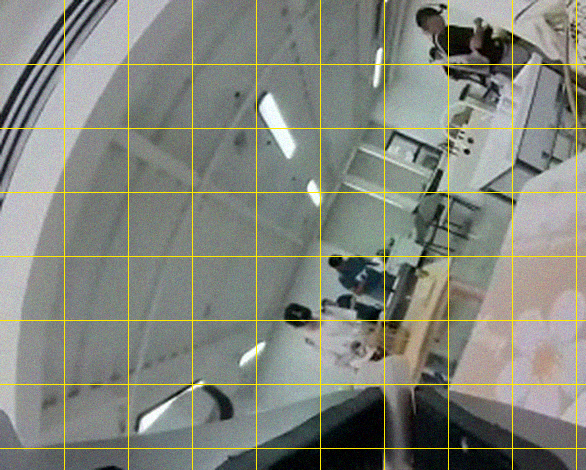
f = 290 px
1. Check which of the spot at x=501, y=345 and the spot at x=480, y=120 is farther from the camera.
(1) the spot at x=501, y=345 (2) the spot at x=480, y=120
2
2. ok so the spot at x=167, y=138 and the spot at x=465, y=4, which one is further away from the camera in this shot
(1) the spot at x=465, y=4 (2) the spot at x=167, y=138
2
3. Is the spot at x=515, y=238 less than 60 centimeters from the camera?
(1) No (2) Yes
2
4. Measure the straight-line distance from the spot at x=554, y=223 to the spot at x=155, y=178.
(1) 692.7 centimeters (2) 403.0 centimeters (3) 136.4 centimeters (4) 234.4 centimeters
4
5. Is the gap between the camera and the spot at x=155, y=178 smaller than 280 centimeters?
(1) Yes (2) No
1
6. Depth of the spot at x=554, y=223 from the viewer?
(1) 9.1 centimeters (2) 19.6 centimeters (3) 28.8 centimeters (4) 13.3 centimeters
3
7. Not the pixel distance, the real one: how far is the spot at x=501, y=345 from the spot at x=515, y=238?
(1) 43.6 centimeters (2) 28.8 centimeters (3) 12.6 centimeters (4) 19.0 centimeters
4
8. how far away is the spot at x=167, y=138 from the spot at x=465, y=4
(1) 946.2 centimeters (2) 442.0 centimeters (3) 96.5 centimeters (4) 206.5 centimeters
4
